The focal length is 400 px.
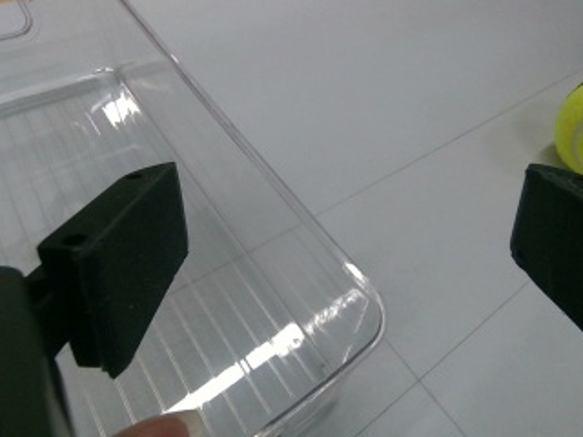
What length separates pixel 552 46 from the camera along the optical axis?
325mm

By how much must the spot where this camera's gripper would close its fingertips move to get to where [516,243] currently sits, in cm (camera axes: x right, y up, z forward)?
(4.1, -1.0, -1.6)

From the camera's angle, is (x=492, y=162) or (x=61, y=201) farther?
(x=492, y=162)

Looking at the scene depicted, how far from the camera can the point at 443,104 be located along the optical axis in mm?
268

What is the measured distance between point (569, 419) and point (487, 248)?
82 millimetres

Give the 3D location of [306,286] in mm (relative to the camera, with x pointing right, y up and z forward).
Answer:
(7, -31, 182)

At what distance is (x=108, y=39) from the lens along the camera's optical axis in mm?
297

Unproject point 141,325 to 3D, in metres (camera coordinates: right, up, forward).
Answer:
(-0.030, -0.021, 0.081)

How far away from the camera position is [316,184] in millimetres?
219

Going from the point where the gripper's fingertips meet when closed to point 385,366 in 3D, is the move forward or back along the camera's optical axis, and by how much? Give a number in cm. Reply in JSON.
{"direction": "forward", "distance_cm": 5.3}

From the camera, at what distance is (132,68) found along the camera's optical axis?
0.276 meters

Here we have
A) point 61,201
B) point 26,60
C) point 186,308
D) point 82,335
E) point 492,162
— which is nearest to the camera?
point 82,335

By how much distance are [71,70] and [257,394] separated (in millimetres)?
244

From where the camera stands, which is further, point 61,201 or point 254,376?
point 61,201

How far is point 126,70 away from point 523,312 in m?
0.280

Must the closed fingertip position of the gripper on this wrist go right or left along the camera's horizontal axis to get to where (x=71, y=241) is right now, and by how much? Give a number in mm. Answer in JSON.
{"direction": "left", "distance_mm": 51}

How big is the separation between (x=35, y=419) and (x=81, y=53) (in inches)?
11.79

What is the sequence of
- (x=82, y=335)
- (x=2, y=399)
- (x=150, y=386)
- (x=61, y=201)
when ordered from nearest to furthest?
(x=2, y=399) → (x=82, y=335) → (x=150, y=386) → (x=61, y=201)

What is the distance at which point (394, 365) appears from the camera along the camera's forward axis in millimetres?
161

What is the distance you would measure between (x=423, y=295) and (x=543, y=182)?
10.8cm

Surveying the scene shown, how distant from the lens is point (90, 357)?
0.073m

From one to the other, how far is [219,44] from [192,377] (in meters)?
0.239

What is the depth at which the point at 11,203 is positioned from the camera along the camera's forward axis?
20.7 cm

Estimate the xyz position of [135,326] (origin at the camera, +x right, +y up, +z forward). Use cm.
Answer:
(-3.0, -2.1, 7.9)

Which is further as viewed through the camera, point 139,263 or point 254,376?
point 254,376

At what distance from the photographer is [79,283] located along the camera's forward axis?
0.067 m

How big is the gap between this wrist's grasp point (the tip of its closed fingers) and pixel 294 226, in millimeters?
96
